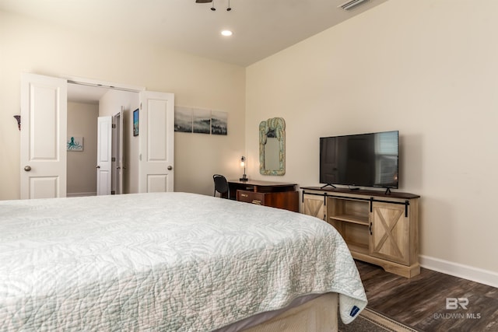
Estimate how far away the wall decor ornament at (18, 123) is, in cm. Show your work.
Edges: (14, 115), (20, 130)
Actual size ≈ 20.6 cm
Size in the image = √((20 − 14)² + (130 − 115)²) = 16 px
Focal length ≈ 280 px
Depth = focal length × actual size ÷ size in the image = 280 × 20.6 ÷ 16 = 360.5 cm
